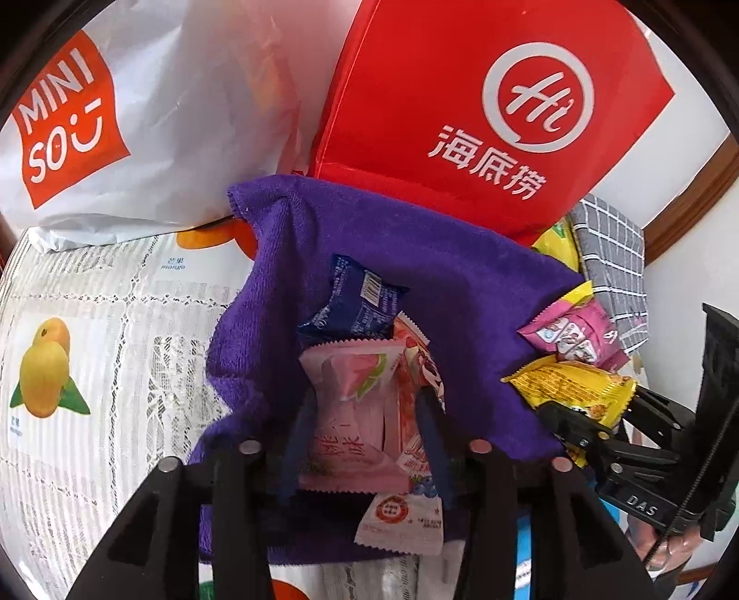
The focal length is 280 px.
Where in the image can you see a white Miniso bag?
(139, 116)

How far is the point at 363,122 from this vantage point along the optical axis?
0.443 ft

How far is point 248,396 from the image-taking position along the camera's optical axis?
93 mm

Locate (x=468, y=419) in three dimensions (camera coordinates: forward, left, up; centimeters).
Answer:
(16.5, -6.6, -6.3)

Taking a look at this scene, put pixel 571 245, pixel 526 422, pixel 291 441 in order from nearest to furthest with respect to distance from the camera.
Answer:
pixel 291 441, pixel 526 422, pixel 571 245

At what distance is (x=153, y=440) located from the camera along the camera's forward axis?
10.2 cm

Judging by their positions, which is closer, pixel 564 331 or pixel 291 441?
pixel 291 441

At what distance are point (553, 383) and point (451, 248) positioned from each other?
0.414ft

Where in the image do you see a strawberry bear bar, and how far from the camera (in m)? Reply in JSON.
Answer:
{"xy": [416, 369], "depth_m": 0.110}

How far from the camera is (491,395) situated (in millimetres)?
179

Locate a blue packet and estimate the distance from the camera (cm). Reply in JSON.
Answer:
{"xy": [356, 305], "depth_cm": 15.1}

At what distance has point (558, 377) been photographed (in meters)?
0.144

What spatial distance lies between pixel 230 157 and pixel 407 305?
14.3 cm

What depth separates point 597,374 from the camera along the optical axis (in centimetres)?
12.8

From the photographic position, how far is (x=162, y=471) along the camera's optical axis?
5.7cm

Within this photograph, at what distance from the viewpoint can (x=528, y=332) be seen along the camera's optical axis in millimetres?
204

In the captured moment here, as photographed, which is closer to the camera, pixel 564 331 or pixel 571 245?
pixel 564 331

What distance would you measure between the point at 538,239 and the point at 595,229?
122 mm

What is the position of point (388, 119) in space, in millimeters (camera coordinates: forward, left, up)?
(133, -14, 116)

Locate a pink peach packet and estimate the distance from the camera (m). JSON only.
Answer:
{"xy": [351, 416], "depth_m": 0.105}

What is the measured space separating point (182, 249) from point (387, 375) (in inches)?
5.86
